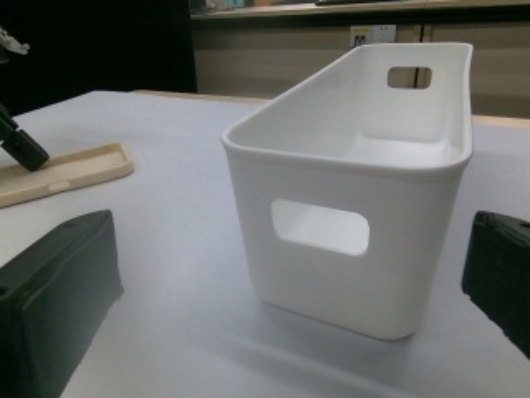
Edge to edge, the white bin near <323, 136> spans 86 millimeters.
